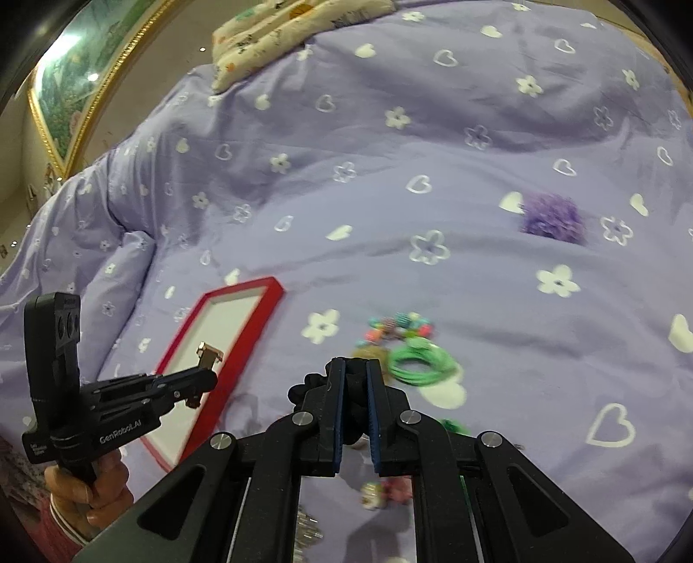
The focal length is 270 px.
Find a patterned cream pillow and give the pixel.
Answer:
(282, 26)

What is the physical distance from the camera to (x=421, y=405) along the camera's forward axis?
0.610 feet

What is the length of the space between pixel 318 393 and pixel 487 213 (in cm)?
30.1

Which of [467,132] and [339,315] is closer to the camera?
[339,315]

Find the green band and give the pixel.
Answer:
(422, 366)

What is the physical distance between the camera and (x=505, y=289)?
213 mm

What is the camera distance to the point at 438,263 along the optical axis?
0.27 m

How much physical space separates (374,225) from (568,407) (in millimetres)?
309

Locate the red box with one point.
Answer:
(234, 341)

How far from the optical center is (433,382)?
194 mm

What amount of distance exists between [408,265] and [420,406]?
0.15m

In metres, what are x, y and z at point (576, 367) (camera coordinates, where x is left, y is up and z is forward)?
(-0.167, -0.052, 0.141)

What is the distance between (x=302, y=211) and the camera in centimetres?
45.3

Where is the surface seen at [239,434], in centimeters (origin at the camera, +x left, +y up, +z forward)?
(11.4, -13.8, 22.6)

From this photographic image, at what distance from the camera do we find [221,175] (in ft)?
1.65

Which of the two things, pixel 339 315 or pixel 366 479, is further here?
pixel 339 315

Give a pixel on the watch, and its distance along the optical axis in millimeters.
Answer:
[210,354], 209 millimeters

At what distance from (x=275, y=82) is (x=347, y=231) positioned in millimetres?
381

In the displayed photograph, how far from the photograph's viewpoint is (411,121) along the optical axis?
37.5cm

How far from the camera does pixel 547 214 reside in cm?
21.3

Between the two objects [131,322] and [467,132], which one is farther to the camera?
[131,322]
